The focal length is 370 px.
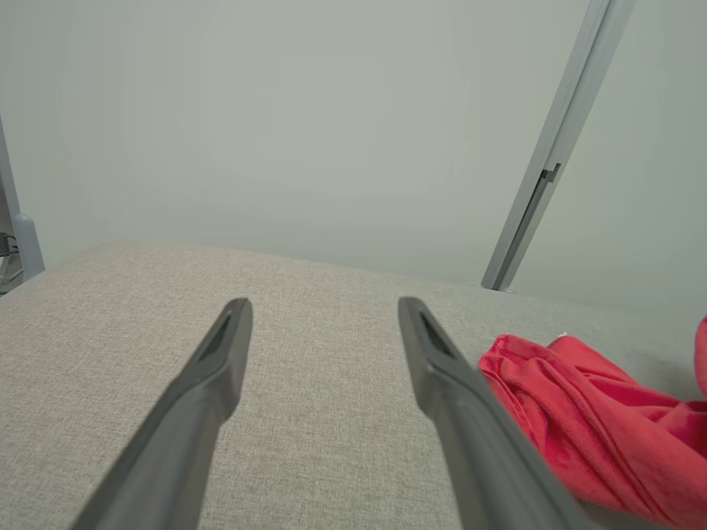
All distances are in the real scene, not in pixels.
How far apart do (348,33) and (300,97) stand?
0.122 metres

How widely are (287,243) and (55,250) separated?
0.471 metres

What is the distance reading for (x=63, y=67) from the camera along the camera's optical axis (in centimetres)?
54.0

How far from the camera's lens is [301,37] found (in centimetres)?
55.6

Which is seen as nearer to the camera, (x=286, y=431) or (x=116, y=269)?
(x=286, y=431)

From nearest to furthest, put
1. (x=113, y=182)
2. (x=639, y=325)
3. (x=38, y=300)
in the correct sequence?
(x=38, y=300), (x=639, y=325), (x=113, y=182)

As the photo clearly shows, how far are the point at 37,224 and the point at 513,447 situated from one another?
2.907 feet

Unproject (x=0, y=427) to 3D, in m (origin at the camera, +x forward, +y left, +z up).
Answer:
(0.198, 0.205, -0.095)

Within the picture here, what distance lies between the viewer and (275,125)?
615mm

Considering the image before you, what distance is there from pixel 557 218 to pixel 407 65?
40.5 centimetres

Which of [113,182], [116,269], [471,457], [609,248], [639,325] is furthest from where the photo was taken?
[609,248]

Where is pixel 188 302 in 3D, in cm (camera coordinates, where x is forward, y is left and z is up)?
(33.9, 15.4, -3.6)

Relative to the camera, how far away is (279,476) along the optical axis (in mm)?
205

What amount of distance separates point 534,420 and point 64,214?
813 millimetres

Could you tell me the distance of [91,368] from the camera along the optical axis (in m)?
0.248

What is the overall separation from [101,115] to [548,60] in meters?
0.739

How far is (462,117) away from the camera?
628 millimetres

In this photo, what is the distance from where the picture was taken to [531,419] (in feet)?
0.775

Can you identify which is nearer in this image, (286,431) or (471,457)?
(471,457)

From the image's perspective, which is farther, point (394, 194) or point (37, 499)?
point (394, 194)

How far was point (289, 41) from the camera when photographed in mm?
558

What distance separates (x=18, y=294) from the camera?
0.318 m

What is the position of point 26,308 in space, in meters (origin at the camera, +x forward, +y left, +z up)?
(0.298, 0.282, -0.038)
